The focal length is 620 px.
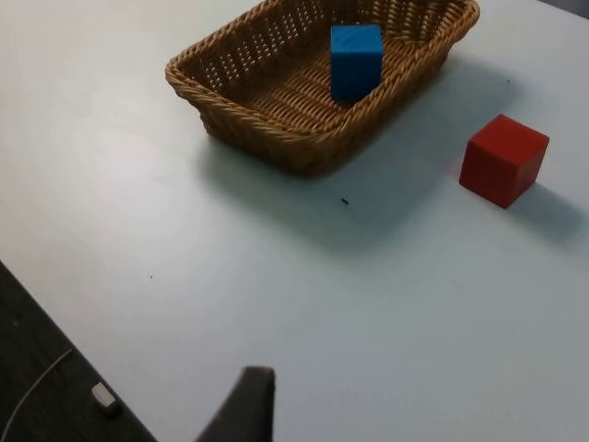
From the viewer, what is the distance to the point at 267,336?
458 millimetres

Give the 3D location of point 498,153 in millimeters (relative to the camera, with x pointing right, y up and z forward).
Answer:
(167, 55, 514)

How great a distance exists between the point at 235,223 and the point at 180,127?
0.493ft

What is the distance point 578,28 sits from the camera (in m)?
0.741

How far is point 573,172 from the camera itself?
571mm

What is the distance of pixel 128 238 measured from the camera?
1.742 ft

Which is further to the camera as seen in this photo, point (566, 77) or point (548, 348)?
point (566, 77)

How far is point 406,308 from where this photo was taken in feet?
1.546

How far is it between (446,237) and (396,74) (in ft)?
0.516

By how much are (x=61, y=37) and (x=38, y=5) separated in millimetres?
93

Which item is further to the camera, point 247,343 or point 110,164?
point 110,164

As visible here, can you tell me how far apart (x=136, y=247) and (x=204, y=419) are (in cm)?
17.1

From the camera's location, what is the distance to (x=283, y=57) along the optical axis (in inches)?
27.15

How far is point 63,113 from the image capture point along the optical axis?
65.5 centimetres

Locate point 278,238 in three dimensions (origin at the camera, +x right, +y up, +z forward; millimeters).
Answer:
(-14, -15, 525)

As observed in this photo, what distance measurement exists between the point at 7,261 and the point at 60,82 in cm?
25.8

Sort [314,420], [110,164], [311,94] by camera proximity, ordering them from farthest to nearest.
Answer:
[311,94], [110,164], [314,420]

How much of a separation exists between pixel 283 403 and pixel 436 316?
134 mm

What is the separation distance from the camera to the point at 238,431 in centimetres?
8.9

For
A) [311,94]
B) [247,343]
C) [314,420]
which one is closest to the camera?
[314,420]

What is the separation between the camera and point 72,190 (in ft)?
1.888

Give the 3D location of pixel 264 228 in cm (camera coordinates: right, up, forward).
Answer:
(-2.5, -0.6, 53.4)

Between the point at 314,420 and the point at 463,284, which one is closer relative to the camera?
the point at 314,420
